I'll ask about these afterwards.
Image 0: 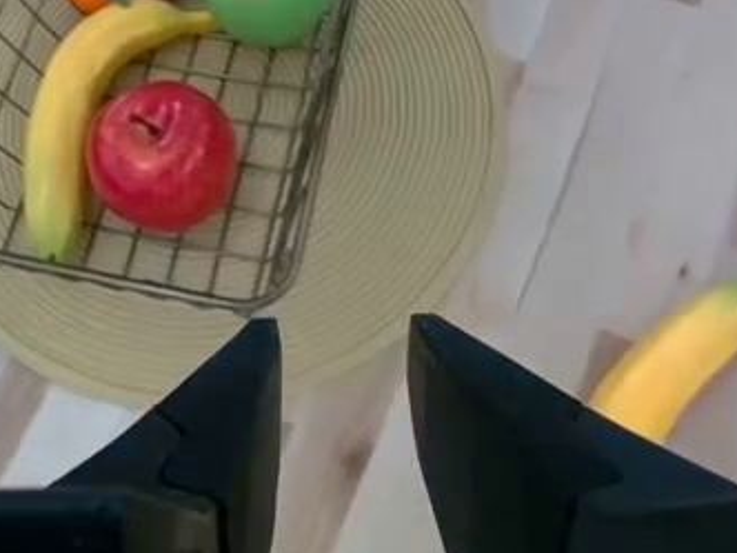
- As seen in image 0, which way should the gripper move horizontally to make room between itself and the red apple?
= right
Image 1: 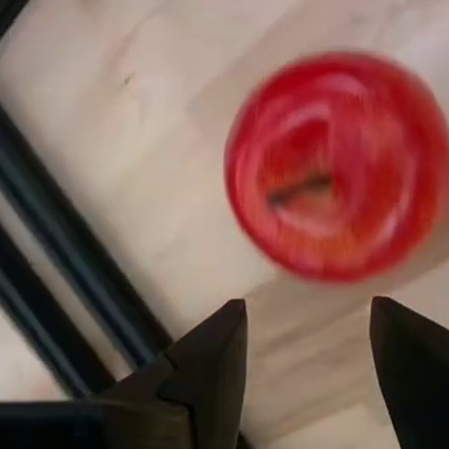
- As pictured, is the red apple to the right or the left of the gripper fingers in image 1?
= right
